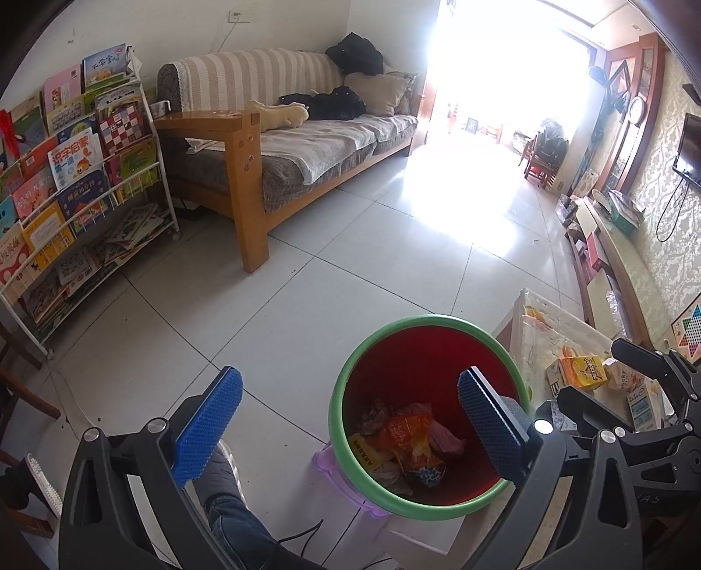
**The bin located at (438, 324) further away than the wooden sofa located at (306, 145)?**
no

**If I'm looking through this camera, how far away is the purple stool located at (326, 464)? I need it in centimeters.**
From where the picture was taken, the purple stool located at (326, 464) is about 54.7 cm away.

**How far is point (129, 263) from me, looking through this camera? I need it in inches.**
Point (129, 263) lies at roughly 37.3 in from the camera.

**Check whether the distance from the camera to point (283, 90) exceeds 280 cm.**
no

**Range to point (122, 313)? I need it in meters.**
The depth of point (122, 313) is 0.777 m.

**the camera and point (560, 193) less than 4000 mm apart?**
yes

